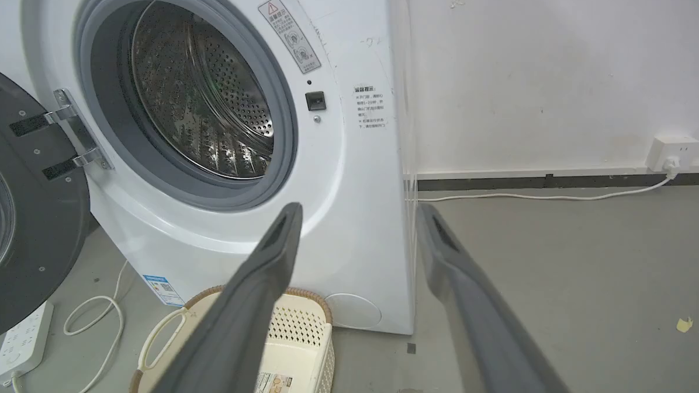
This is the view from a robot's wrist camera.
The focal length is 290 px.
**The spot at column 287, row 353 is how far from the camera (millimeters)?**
575 millimeters

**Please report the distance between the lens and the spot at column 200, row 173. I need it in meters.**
0.549 meters

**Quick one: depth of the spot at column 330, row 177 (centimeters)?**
39.3 centimeters

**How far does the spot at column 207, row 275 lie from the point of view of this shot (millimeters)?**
578 millimeters

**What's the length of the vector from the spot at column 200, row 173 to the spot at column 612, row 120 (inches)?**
40.0 inches

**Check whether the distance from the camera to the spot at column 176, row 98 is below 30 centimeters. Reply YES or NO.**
NO

